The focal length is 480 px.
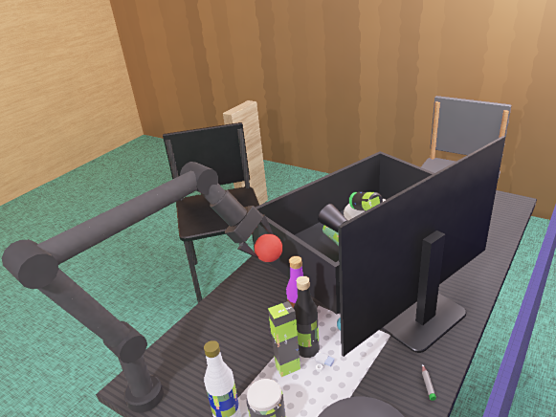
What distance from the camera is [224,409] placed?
103.3 cm

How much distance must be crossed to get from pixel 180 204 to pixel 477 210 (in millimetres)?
1797

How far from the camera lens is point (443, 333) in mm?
1226

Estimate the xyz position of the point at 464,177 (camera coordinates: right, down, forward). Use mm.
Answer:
(457, -76, 1150)

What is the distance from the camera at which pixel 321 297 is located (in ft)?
4.502

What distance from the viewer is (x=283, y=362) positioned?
114.8cm

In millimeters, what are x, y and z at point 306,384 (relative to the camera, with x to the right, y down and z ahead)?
(70, 423, 1148)

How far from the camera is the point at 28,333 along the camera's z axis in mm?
2607

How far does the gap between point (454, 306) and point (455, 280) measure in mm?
125

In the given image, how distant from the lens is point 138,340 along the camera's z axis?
104.3cm

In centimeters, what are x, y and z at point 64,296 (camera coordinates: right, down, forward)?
(-38.5, 15.9, 90.0)

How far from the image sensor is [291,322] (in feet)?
3.598

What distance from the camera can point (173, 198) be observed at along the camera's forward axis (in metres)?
1.110

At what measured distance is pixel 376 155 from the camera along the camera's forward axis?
1.791m
